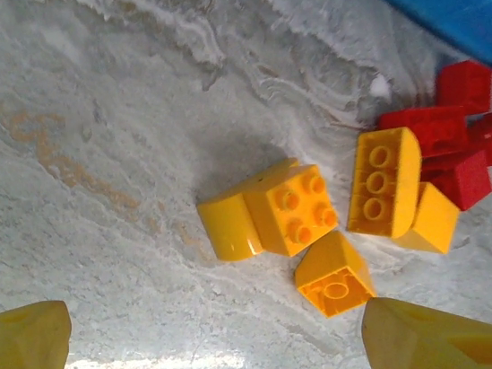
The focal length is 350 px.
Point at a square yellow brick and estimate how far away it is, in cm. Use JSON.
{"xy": [431, 232], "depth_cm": 21.2}
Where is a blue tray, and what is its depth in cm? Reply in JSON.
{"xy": [449, 2], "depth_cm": 23.4}
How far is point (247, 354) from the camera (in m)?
0.19
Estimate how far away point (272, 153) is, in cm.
19.8
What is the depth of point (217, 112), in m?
0.18
